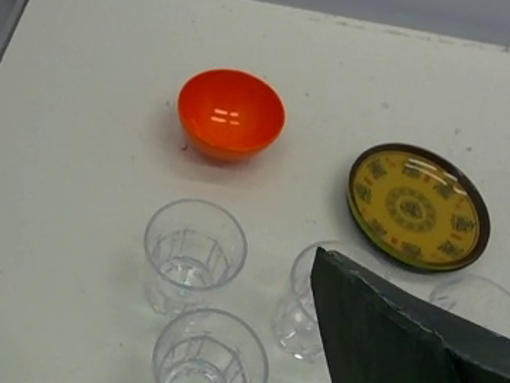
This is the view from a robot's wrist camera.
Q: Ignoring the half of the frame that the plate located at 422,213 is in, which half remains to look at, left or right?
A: left
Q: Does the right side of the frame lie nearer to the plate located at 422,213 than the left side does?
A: yes
